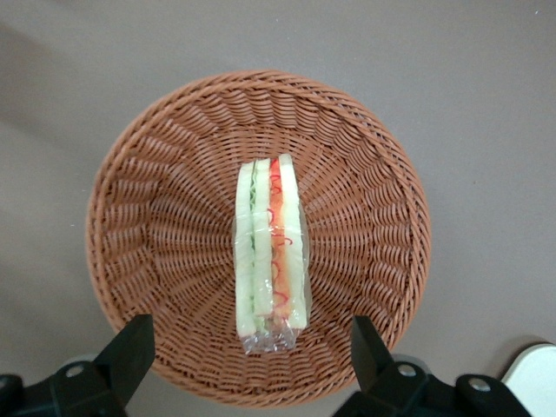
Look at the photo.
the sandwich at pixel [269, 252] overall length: 0.137 m
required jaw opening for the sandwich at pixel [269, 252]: 0.053 m
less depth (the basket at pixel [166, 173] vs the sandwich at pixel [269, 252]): the sandwich
